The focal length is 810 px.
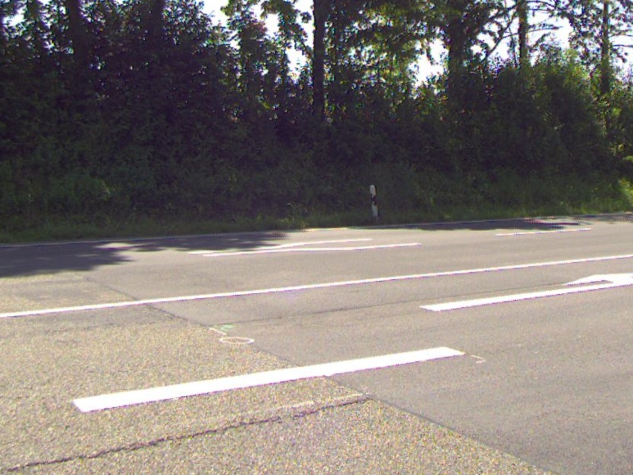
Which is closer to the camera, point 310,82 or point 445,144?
point 310,82

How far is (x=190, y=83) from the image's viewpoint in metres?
21.6

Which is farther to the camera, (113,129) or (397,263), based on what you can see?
(113,129)

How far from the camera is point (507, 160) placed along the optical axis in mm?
29114

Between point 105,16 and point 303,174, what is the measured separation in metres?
7.00

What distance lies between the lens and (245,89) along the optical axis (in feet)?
77.9

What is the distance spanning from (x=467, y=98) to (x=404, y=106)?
3.62 m

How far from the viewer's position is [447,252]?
1199cm

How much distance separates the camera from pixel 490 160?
28.3 meters

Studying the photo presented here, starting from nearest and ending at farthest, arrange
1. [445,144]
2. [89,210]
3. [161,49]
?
1. [89,210]
2. [161,49]
3. [445,144]

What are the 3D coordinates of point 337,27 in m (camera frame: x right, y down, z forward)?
(0.71, -6.81, 26.76)

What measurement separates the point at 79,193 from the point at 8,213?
1834mm

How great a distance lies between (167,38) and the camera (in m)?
21.7

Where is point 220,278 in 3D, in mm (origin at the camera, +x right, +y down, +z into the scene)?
(-1083, 433, 9088)

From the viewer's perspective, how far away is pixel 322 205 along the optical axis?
2232 cm

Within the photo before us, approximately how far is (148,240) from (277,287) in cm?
504

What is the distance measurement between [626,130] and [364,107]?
1442cm

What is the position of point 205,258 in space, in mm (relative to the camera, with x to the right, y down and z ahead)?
(-1474, 260, 10670)

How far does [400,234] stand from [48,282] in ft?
23.2

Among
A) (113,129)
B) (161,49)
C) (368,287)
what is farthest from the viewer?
(161,49)

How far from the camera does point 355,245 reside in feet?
40.4

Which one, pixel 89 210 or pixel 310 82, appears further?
pixel 310 82

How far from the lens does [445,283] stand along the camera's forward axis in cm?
910
